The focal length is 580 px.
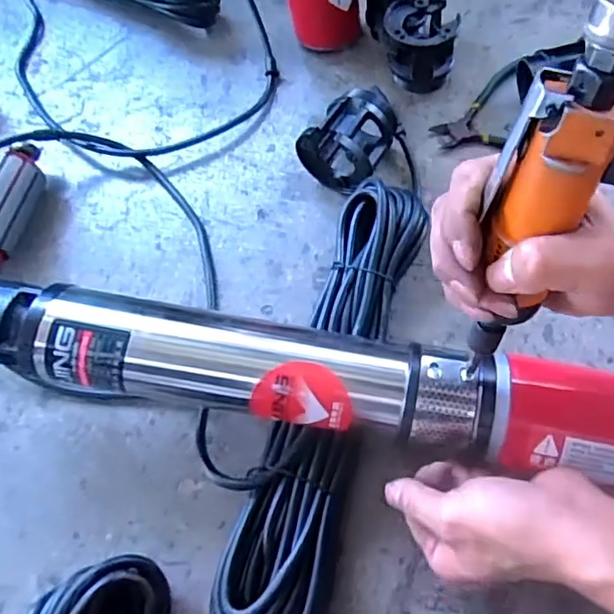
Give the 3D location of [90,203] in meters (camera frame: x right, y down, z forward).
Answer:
(-0.204, -0.104, 0.590)

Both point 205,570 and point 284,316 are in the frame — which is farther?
point 284,316

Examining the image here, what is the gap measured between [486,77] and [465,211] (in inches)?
15.97

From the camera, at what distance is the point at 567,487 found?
0.33 metres

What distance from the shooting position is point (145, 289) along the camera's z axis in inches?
21.24

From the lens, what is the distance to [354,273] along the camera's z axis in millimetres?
465

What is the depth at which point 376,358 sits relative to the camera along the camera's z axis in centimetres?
39.4

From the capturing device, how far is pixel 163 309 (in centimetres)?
41.5

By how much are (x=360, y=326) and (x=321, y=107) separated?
0.26 m

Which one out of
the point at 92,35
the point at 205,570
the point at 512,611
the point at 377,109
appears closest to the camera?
the point at 512,611

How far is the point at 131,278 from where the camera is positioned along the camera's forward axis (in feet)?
1.80

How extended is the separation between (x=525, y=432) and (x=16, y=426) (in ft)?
1.28

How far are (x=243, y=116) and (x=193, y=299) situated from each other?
0.20m

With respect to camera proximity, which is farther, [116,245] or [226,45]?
[226,45]

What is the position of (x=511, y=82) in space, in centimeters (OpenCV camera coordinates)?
(21.7, -23.8, 56.5)

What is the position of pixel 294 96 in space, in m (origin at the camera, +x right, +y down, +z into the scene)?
(-0.012, -0.225, 0.602)

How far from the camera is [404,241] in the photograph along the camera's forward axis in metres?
0.48

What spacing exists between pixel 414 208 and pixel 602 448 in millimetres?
242

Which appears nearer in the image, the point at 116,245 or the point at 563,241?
the point at 563,241

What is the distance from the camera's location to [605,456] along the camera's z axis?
34.9 cm

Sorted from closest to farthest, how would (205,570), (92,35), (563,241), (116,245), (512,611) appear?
(563,241), (512,611), (205,570), (116,245), (92,35)

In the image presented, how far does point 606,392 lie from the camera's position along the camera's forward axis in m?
0.37

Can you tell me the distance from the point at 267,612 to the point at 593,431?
0.23m
